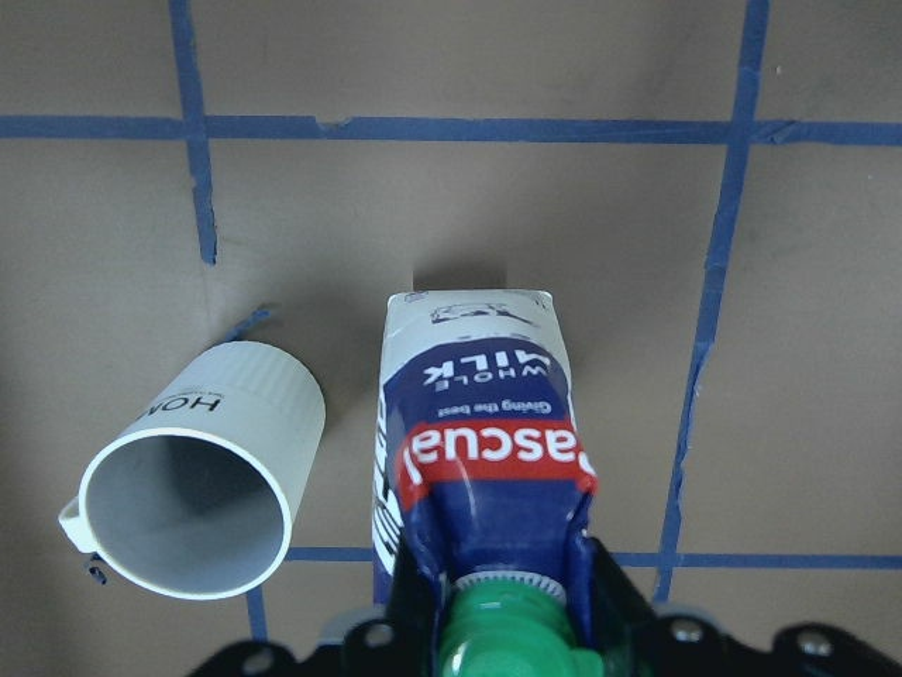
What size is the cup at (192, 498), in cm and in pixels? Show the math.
True size ≈ 12.2 cm
Endpoints: (141, 586), (281, 350)
Apparent size = √((281 - 141)² + (586 - 350)²) = 274 px
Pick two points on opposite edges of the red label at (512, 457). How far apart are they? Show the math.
True size ≈ 4.4 cm
Endpoints: (395, 468), (583, 451)
Apparent size = √((583 - 395)² + (468 - 451)²) = 189 px
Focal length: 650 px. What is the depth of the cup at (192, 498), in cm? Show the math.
Depth = focal length · true size / apparent size = 650 · 12.2 / 274 = 28.9 cm
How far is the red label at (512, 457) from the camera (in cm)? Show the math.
Depth = focal length · true size / apparent size = 650 · 4.4 / 189 = 15.1 cm
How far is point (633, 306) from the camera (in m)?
0.326
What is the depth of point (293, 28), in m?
0.280
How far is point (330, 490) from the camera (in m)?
0.369
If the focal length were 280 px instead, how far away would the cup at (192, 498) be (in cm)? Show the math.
Depth = focal length · true size / apparent size = 280 · 12.2 / 274 = 12.5 cm
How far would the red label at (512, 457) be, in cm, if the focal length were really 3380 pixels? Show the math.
Depth = focal length · true size / apparent size = 3380 · 4.4 / 189 = 78.7 cm
